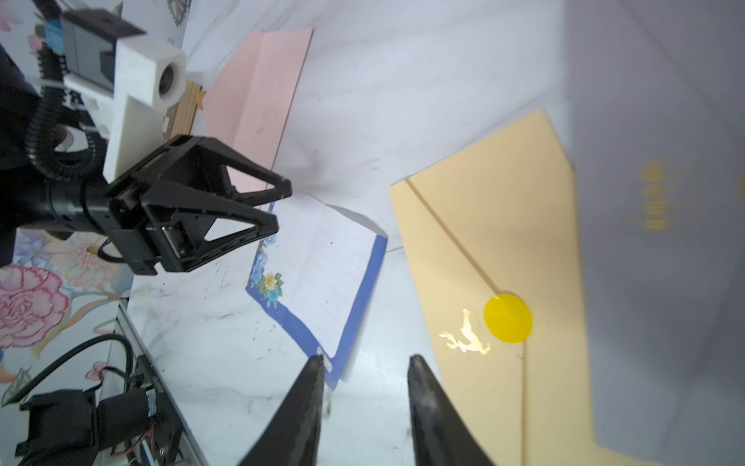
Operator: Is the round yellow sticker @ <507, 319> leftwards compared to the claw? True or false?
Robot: False.
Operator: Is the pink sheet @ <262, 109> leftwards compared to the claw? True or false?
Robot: True.
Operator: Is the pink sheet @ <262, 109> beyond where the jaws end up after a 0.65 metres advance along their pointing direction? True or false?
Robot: False.
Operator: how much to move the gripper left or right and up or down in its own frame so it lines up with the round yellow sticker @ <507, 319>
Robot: 8.4 centimetres right / 2.8 centimetres down.
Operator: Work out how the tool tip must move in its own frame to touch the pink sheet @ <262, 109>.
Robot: 13.4 centimetres left / 6.1 centimetres up / 29.7 centimetres forward.
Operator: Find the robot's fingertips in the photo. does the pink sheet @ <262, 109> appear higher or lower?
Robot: Higher.
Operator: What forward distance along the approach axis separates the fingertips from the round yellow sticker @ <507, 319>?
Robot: About 5.3 centimetres.
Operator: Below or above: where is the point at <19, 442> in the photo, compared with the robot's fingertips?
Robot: Below.
